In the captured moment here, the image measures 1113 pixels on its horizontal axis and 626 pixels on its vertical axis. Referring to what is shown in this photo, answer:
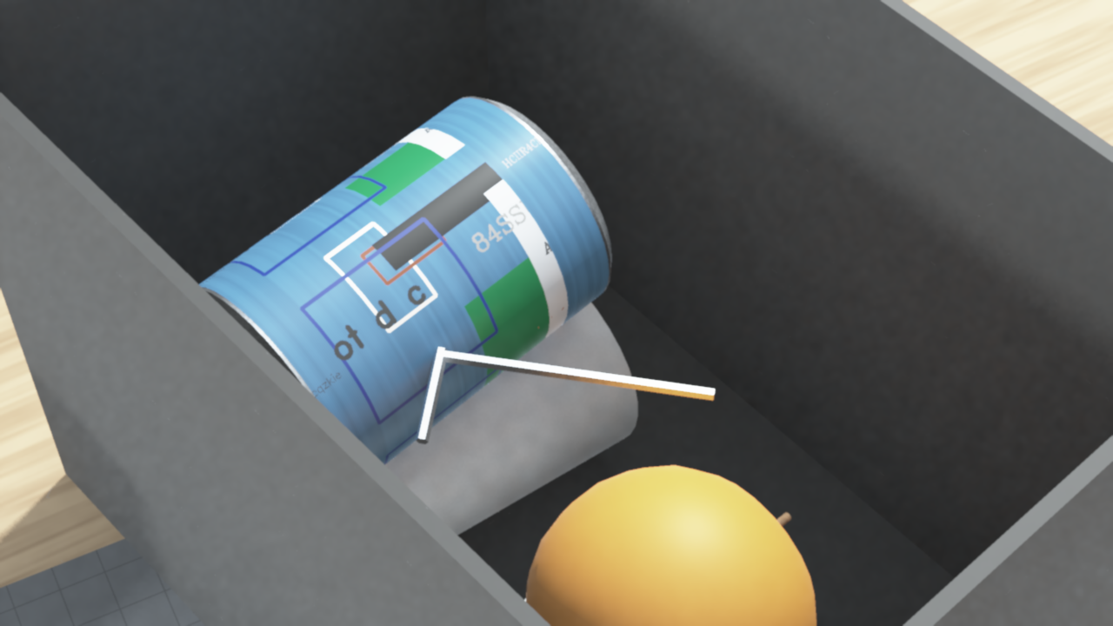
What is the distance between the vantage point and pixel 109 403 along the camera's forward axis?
1.975ft

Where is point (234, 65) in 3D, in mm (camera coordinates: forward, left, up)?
(633, 100, 77)

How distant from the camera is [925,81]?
54.7cm

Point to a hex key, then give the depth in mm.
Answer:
[538,369], 567 mm

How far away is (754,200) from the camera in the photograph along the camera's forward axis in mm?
647

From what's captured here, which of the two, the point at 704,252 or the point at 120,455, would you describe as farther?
the point at 704,252

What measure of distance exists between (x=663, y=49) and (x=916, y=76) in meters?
0.112

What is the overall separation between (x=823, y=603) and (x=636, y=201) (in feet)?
0.497

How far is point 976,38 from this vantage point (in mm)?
841

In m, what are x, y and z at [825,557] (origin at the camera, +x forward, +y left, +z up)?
(0.689, -0.091, -0.083)

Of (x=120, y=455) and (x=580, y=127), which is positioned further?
(x=580, y=127)

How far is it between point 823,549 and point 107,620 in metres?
0.242

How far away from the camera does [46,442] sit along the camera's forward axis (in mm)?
719

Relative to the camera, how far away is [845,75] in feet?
1.879

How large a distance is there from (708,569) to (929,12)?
40.3cm

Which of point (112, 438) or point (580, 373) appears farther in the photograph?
point (112, 438)

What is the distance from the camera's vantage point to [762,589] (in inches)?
20.45

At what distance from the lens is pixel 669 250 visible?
70.8 centimetres
